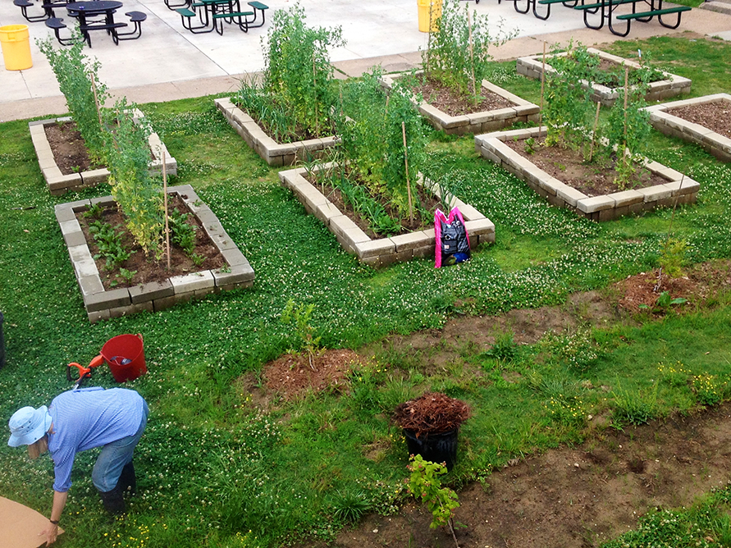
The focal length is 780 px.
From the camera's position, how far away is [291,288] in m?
7.38

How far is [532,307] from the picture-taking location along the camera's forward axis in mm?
7034

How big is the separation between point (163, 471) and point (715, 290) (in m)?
5.05

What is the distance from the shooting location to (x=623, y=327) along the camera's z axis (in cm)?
668

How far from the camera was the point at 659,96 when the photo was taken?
11.8 metres

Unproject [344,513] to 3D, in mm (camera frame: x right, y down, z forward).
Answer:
(-137, 1539, 5043)

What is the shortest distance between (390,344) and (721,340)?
2789 mm

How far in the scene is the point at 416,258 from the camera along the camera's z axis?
25.9 ft

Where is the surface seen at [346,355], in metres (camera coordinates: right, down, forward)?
(-0.15, 0.67, 6.42)

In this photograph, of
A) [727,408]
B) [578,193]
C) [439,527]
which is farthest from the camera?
[578,193]

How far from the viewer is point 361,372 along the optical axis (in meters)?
6.20

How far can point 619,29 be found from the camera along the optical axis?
15.6 meters

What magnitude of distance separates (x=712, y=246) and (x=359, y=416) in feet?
14.0

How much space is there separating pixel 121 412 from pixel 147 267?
298cm

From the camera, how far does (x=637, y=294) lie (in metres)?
7.06

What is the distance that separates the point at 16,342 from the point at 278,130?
4.60m

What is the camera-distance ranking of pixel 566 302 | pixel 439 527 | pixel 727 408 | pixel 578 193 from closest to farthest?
1. pixel 439 527
2. pixel 727 408
3. pixel 566 302
4. pixel 578 193

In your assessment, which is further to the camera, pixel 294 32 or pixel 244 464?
pixel 294 32

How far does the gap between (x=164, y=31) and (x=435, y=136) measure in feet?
29.0

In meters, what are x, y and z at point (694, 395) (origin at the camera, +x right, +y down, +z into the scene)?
(2.50, 0.92, 5.90)

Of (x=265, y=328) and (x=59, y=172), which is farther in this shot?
(x=59, y=172)

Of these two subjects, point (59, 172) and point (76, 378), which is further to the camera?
point (59, 172)

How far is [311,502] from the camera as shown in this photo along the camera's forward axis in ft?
16.8
